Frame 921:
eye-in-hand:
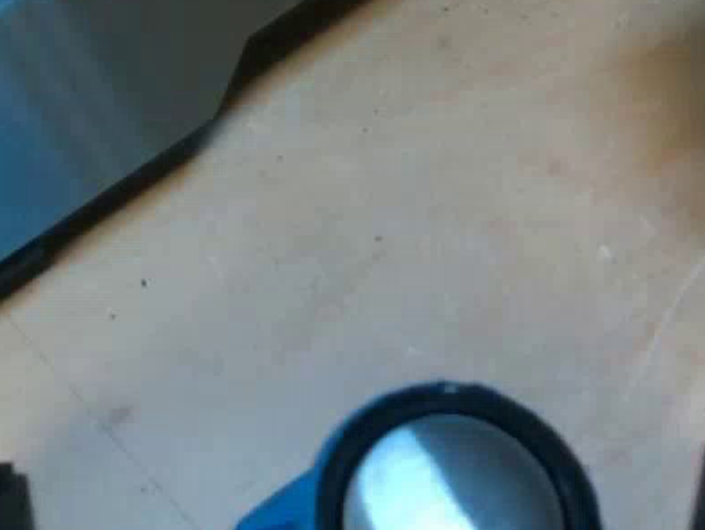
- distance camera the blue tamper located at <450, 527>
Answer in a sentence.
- The scene depth at the blue tamper located at <450, 527> is 8.9 centimeters.
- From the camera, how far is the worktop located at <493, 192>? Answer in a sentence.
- From where the picture was taken, the worktop located at <493, 192> is about 18.9 centimeters away.
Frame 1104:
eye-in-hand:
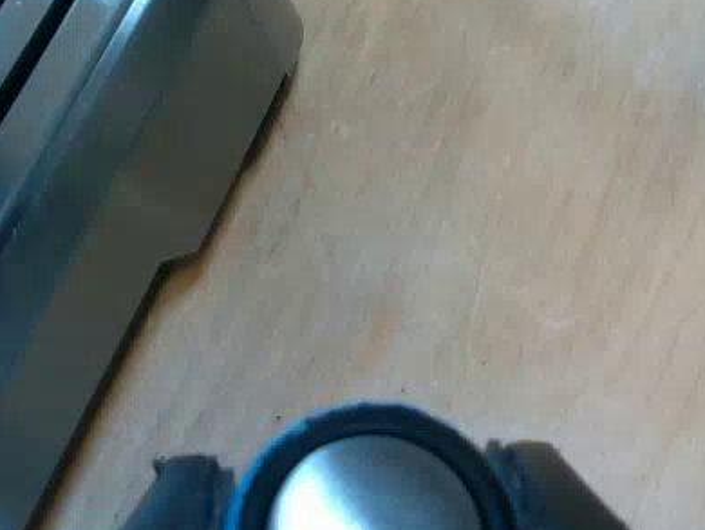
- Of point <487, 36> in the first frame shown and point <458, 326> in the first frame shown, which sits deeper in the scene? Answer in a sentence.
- In terms of distance to the camera, between point <487, 36> in the first frame shown and point <458, 326> in the first frame shown the larger belongs to point <487, 36> in the first frame shown.
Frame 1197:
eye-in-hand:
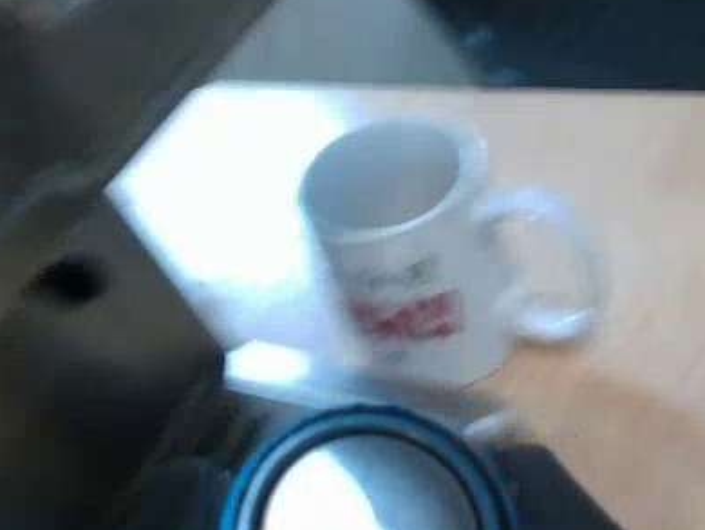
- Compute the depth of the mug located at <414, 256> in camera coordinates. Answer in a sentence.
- The distance from the camera to the mug located at <414, 256> comes out to 42.0 centimeters.
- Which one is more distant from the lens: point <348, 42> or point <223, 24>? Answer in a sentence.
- Of point <348, 42> and point <223, 24>, the camera is farther from point <348, 42>.
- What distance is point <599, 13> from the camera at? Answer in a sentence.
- The distance from the camera to point <599, 13> comes out to 99.7 centimeters.
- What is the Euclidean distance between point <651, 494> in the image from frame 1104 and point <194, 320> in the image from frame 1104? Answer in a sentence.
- A string stretched from point <651, 494> in the image from frame 1104 to point <194, 320> in the image from frame 1104 would measure 11.2 centimeters.
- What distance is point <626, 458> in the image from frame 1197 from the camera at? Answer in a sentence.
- Point <626, 458> in the image from frame 1197 sits 42.1 centimeters from the camera.
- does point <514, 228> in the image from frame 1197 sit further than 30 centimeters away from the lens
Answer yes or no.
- yes
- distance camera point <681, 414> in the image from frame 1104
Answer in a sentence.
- The camera sees point <681, 414> in the image from frame 1104 at a depth of 24.1 centimeters.
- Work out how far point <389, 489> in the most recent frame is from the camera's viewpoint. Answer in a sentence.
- From the lens, point <389, 489> in the most recent frame is about 9.2 centimeters away.
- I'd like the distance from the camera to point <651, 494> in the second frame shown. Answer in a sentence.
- Measured from the camera, point <651, 494> in the second frame shown is 23.2 centimeters away.
